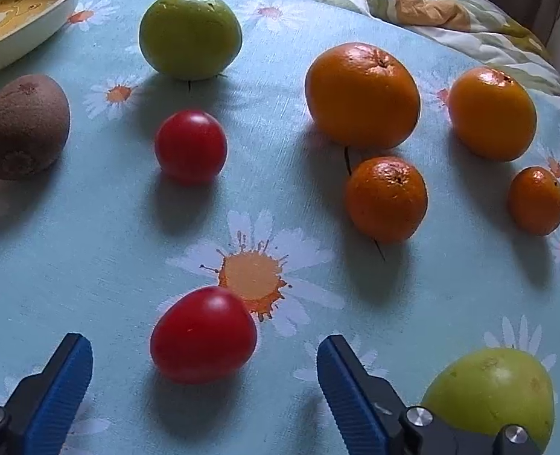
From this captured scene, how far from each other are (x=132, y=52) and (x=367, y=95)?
0.156 metres

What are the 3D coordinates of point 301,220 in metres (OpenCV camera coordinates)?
(0.009, -0.003, 0.161)

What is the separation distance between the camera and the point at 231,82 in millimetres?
202

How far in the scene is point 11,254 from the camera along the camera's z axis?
0.429 feet

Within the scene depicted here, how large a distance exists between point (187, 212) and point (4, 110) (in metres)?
0.100

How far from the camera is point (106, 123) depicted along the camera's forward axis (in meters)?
0.176

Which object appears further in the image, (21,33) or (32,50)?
(32,50)

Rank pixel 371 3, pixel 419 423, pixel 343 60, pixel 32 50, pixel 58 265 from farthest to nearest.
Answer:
pixel 371 3
pixel 32 50
pixel 343 60
pixel 58 265
pixel 419 423

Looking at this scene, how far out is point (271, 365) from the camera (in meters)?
0.127

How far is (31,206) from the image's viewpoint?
0.144m

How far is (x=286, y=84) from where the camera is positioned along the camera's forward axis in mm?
208

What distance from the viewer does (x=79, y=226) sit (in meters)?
0.143

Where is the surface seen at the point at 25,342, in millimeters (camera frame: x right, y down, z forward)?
(-97, 45, 114)

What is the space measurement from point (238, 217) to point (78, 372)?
0.296 ft

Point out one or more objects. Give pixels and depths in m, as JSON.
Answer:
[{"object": "green fruit", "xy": [491, 397], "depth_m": 0.092}, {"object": "red oblong tomato", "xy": [203, 335], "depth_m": 0.106}]

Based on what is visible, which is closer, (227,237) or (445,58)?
(227,237)

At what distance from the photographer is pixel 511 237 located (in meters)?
0.177

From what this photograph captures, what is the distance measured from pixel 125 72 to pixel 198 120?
0.092 metres
